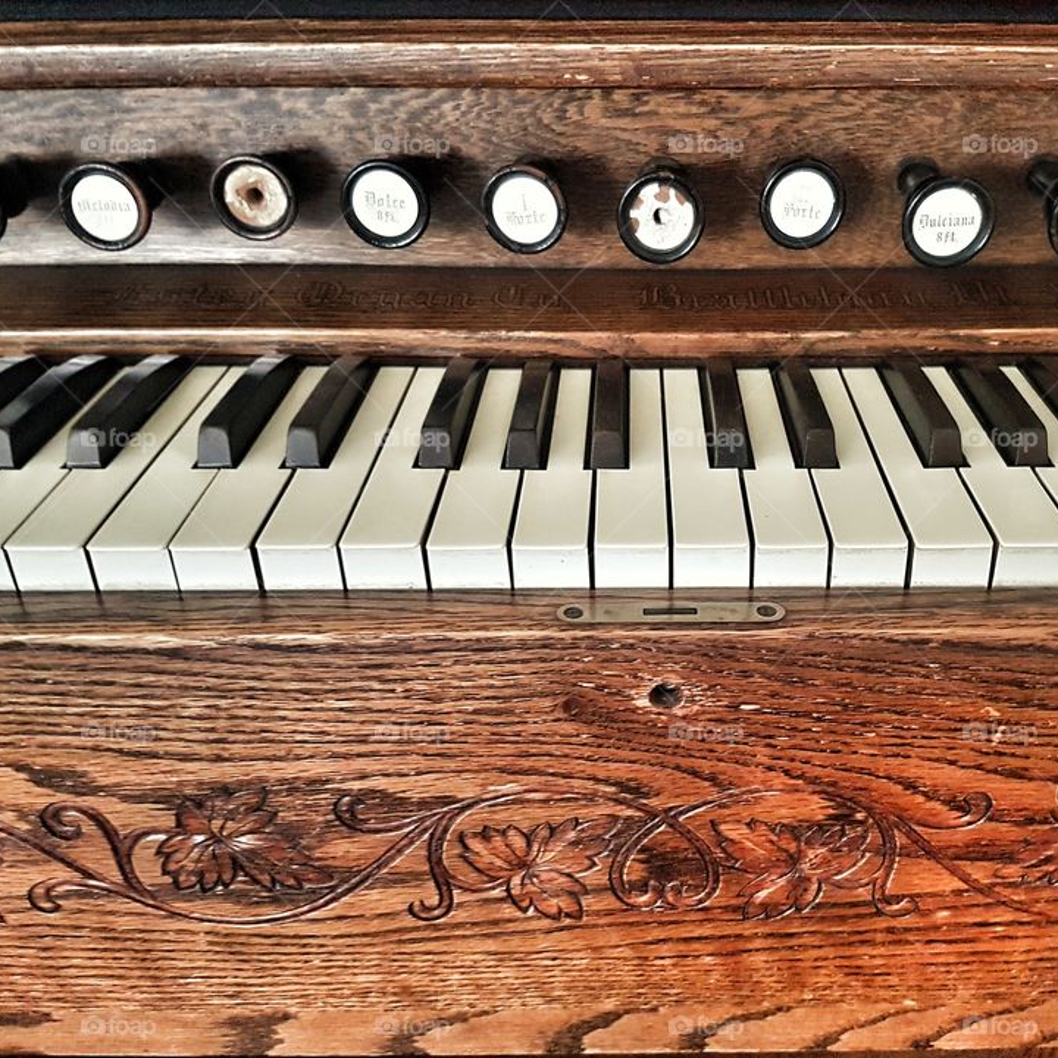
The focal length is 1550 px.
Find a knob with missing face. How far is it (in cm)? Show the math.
Location: (660, 216)
Edges: (657, 263), (663, 166)
Size in the image = √((663 − 657)² + (263 − 166)²) = 97 px
Physical size ≈ 2.9 cm
Distance from the camera = focal length × physical size ÷ size in the image = 1550 × 2.9 ÷ 97 = 46.3 cm
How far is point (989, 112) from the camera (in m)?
0.479
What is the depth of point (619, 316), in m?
0.484
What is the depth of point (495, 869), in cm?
45.4
